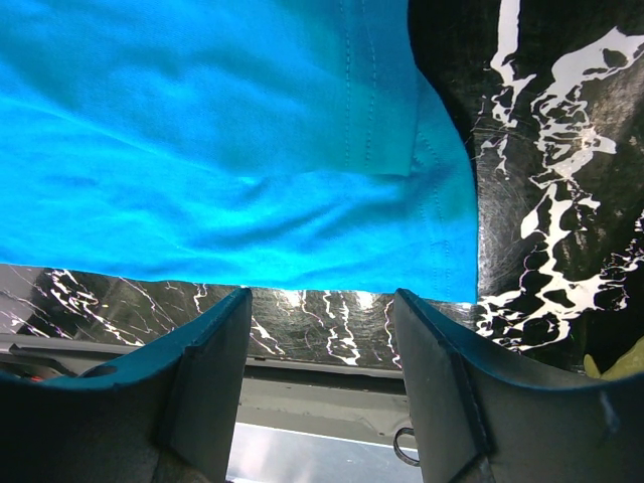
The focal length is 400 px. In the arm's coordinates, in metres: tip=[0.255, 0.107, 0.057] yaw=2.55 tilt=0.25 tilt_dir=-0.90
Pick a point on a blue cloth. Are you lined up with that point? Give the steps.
Blue cloth: at (260, 143)
Going straight down, the gripper lands at: (345, 218)
Gap right in the image ≈ -0.026 m
Gap up in the image ≈ 0.050 m
Image right, in the arm's axes = (cos(yaw), sin(yaw)) = (cos(2.55), sin(2.55)) = (-0.830, 0.558)
Image up, in the arm's axes = (-sin(yaw), cos(yaw)) = (-0.558, -0.830)
Move = gap right × image right + gap up × image up = -0.026 × (-0.830, 0.558) + 0.050 × (-0.558, -0.830) = (-0.006, -0.056) m
New position = tip + move = (0.255, 0.107) + (-0.006, -0.056) = (0.249, 0.051) m
Distance to move = √((-0.006)² + (-0.056)²) = 0.056 m
Lined up (within 0.02 m)? 0.056 ≥ 0.02, so no
